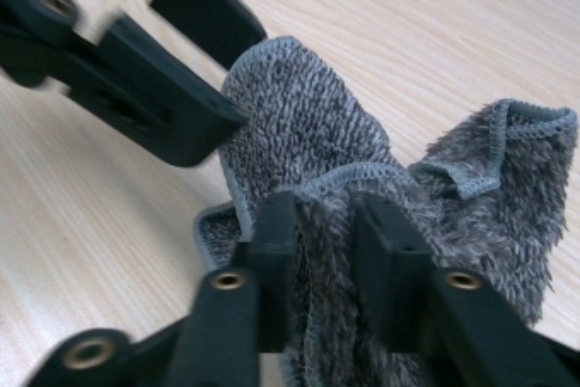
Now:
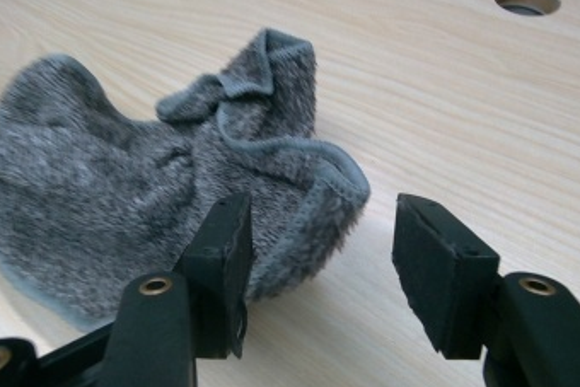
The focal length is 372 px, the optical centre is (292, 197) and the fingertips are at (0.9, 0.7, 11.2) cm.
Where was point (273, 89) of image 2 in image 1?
[502, 172]
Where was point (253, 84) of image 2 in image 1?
[474, 168]
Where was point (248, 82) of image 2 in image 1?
[471, 166]
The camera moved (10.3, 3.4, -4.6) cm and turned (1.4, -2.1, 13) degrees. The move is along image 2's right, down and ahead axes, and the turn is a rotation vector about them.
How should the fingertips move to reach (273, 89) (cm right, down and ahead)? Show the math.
Match in image 1: (502, 172)
Lens distortion: small
Corrected for the turn = (502, 172) rotated by (-1.4, 2.1, -13) degrees = (509, 132)
Disparity in x = 509 - 273 = 236 px
Pixels from centre = 509 - 292 = 217 px
Depth = (focal length · move right - pixels from centre · move ahead) / disparity = (372 · 10.3 - 217 · (-4.6)) / 236 = (3831.6 - (-998.2)) / 236 = 4829.8 / 236 = 20.5 cm
Right of the camera = (x - centre x) · depth / focal length = (273 - 292) · 20.5 / 372 = -1.0 cm
Down from the camera = (y - centre y) · depth / focal length = (89 - 197) · 20.5 / 372 = -6.0 cm
Offset = (right, down, depth) - fingertips = (-1.0, -6.0, 20.5) - (0.9, 0.7, 11.2) = (-1.9, -6.7, 9.3) cm
Is that point where the fingertips would close? no
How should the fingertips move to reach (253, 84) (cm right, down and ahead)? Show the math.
Match in image 1: (474, 168)
Lens distortion: small
Corrected for the turn = (474, 168) rotated by (-1.4, 2.1, -13) degrees = (480, 134)
Disparity in x = 480 - 253 = 227 px
Pixels from centre = 480 - 292 = 188 px
Depth = (focal length · move right - pixels from centre · move ahead) / disparity = (372 · 10.3 - 188 · (-4.6)) / 227 = (3831.6 - (-864.8)) / 227 = 4696.4 / 227 = 20.7 cm
Right of the camera = (x - centre x) · depth / focal length = (253 - 292) · 20.7 / 372 = -2.2 cm
Down from the camera = (y - centre y) · depth / focal length = (84 - 197) · 20.7 / 372 = -6.3 cm
Offset = (right, down, depth) - fingertips = (-2.2, -6.3, 20.7) - (0.9, 0.7, 11.2) = (-3.1, -7.0, 9.5) cm
Is that point where the fingertips would close? no
